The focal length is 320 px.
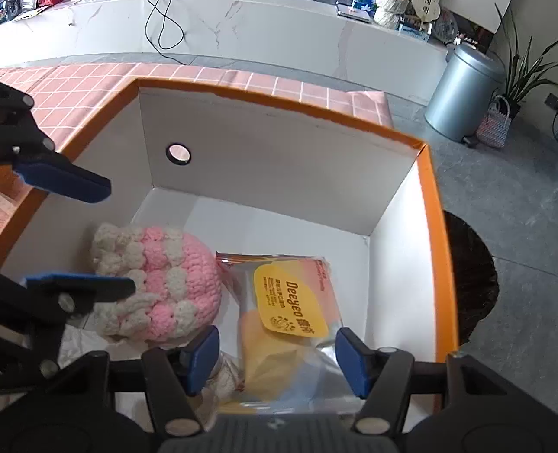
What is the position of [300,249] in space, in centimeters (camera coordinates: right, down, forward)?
(1.8, 1.9, 26.8)

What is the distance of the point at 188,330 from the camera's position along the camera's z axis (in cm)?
19.6

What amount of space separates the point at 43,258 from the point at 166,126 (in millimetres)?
132

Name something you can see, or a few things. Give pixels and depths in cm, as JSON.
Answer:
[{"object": "grey bin", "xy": [461, 91], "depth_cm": 107.7}, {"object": "pink checked cloth", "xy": [79, 82], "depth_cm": 40.4}, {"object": "white counter", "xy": [240, 22], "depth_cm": 119.7}, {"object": "crumpled white cloth", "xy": [218, 381], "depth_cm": 18.0}, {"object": "pink-and-cream crocheted hat", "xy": [162, 285], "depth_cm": 20.1}]

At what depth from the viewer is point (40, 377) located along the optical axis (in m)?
0.080

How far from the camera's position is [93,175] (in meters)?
0.158

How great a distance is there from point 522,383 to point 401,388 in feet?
3.055

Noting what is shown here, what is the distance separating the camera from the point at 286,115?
20.8cm

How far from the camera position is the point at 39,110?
13.92 inches

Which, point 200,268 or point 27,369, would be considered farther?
point 200,268

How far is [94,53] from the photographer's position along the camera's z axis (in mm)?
1311

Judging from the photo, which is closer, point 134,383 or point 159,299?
point 134,383

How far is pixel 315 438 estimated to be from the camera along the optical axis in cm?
5.6

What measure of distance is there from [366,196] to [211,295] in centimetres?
14.0

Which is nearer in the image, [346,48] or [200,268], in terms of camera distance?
[200,268]

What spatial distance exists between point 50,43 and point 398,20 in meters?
1.759

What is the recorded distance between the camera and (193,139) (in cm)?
23.7

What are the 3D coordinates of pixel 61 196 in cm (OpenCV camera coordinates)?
(-12.7, -2.0, 15.9)
